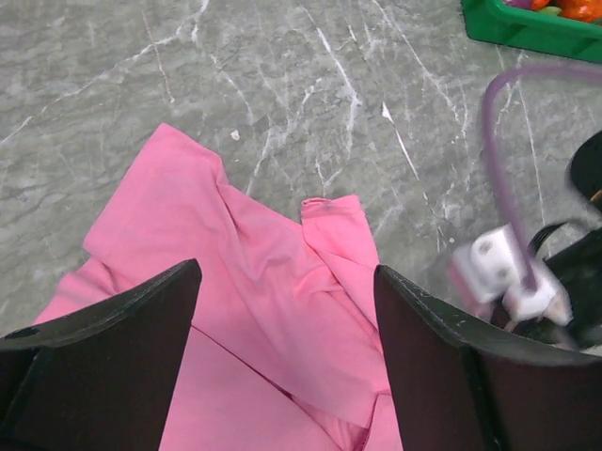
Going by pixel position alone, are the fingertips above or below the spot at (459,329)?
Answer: Above.
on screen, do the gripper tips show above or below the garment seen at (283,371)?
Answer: Above.
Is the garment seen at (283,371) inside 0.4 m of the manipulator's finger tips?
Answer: Yes.
